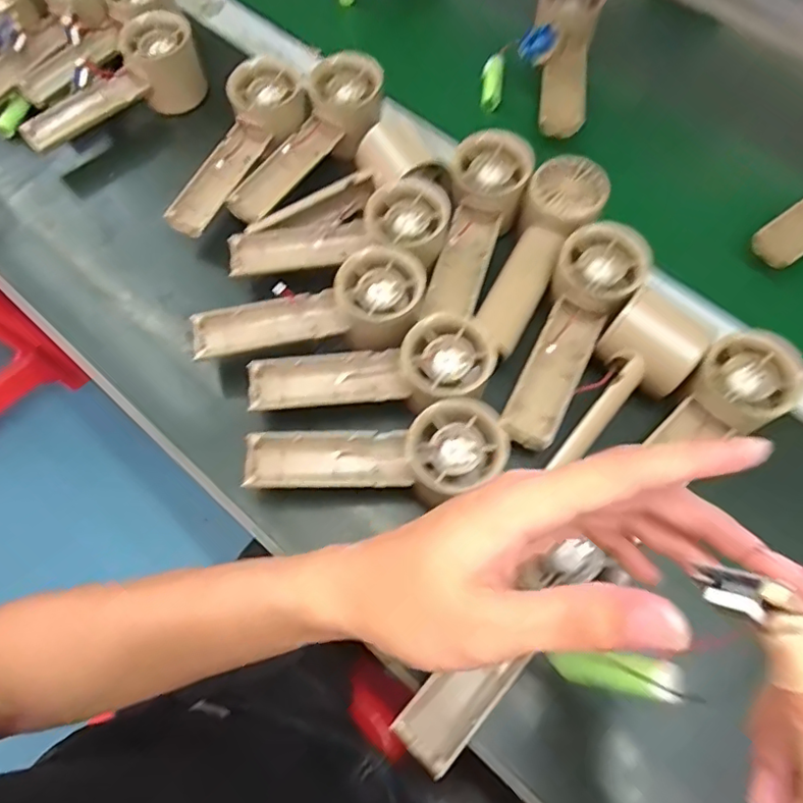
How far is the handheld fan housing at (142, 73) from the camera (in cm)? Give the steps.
Edges: (18, 131), (207, 79)
Physical size ≈ 16.5 cm
Apparent size = sqrt((207 - 18)^2 + (131 - 79)^2) = 196 px
Focal length ≈ 570 px
Depth = focal length * physical size / apparent size = 570 * 16.5 / 196 = 48.0 cm
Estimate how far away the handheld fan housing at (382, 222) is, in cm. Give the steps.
Edges: (228, 240), (447, 232)
Physical size ≈ 15.8 cm
Apparent size = sqrt((447 - 228)^2 + (240 - 232)^2) = 219 px
Depth = focal length * physical size / apparent size = 570 * 15.8 / 219 = 41.1 cm
